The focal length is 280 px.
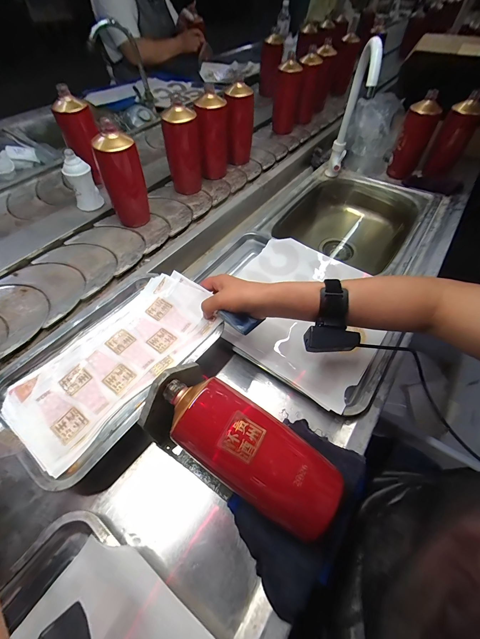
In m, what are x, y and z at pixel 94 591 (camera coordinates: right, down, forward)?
(-0.152, 0.284, 0.293)

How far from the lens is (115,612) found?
28.4cm

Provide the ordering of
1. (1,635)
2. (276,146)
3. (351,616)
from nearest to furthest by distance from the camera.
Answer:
(1,635) < (351,616) < (276,146)

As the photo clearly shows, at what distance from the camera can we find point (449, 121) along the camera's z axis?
0.752 metres

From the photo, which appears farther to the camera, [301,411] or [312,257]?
[312,257]

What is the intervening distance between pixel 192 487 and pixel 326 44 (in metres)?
1.300

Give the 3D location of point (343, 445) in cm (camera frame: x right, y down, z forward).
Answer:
(14.1, 17.2, 38.4)

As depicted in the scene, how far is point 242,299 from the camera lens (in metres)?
0.393

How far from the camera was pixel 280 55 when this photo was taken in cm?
99.4

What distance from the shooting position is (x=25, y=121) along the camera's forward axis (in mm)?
997

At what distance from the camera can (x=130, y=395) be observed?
38.6 centimetres

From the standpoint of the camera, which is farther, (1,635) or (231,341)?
(231,341)

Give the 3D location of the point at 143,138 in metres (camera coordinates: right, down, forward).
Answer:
(-0.313, -0.584, 0.908)

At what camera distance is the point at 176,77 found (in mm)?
1262

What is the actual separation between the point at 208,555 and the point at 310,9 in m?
2.138

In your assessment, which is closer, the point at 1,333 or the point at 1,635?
the point at 1,635

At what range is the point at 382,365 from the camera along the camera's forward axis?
445 mm

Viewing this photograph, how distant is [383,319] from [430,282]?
0.235ft

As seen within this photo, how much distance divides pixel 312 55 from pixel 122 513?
1221 millimetres

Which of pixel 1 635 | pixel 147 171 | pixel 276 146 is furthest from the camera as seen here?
pixel 276 146

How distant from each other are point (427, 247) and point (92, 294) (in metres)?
0.742

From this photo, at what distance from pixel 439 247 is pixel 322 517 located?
65.6 cm

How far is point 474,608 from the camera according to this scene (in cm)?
20.5
